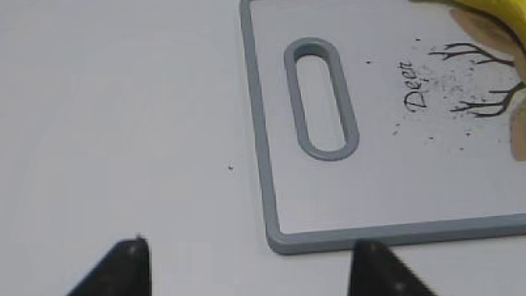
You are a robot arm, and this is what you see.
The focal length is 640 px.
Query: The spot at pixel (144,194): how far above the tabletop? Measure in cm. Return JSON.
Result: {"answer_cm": 0.0}
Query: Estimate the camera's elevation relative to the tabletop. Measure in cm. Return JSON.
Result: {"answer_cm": 33.8}
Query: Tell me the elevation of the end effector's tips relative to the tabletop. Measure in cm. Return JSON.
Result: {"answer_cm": 22.5}
